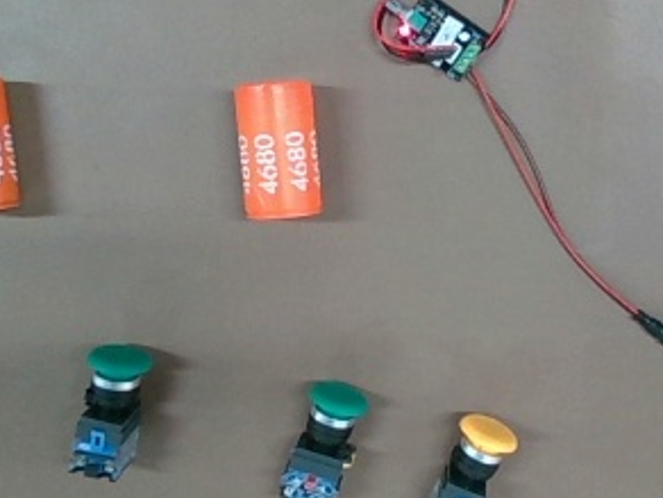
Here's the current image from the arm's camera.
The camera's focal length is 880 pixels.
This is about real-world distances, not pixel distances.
From the spot at (241, 178) to the spot at (296, 326) it is 10.2 cm.
In this image, the depth of the spot at (571, 192) is roughly 54.9 cm.
The camera sees the spot at (409, 89) at a depth of 55.4 cm.
By my estimate, the spot at (87, 37) is 57.6 cm from the camera.
In this image, the depth of the spot at (241, 178) is roughly 57.7 cm.
Measured point to point, the spot at (316, 392) and the spot at (87, 37) are 26.5 cm apart.
